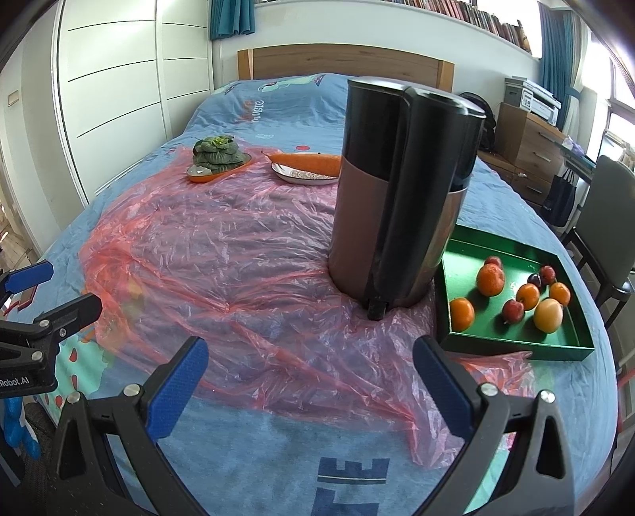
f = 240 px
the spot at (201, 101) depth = 142 centimeters.
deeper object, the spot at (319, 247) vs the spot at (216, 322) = The spot at (319, 247).
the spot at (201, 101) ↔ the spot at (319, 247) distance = 184 centimeters.
